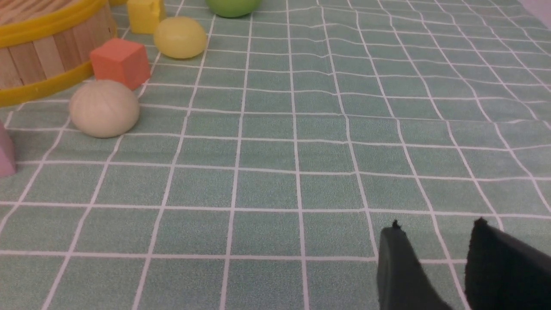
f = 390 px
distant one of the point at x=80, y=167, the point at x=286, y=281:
point at x=80, y=167
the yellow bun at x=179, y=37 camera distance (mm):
395
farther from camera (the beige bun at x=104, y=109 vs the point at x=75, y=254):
beige bun at x=104, y=109
